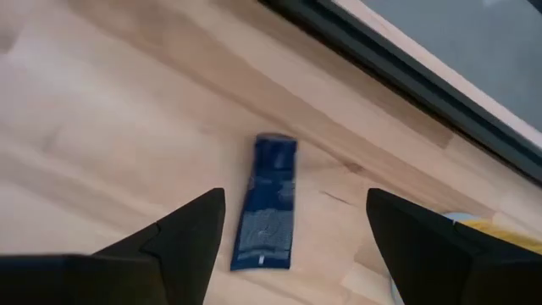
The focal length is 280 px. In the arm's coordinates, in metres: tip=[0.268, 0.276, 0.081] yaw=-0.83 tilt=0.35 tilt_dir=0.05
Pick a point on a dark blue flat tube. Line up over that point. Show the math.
Dark blue flat tube: pixel (267, 202)
Spot straight below the gripper: (266, 177)
Gap right in the image ≈ 0.001 m
Gap up in the image ≈ -0.018 m
Image right, in the arm's axes = (cos(yaw), sin(yaw)) = (cos(-0.83), sin(-0.83)) = (0.675, -0.738)
Image up, in the arm's axes = (-sin(yaw), cos(yaw)) = (0.738, 0.675)
Move = gap right * image right + gap up * image up = 0.001 * (0.675, -0.738) + (-0.018) * (0.738, 0.675) = (-0.013, -0.013) m
Goal = tip + move = (0.268, 0.276) + (-0.013, -0.013) = (0.255, 0.263) m
Length of the move = sqrt((-0.013)^2 + (-0.013)^2) = 0.018 m
Lined up before moving (within 0.02 m)? 0.018 < 0.02, so yes
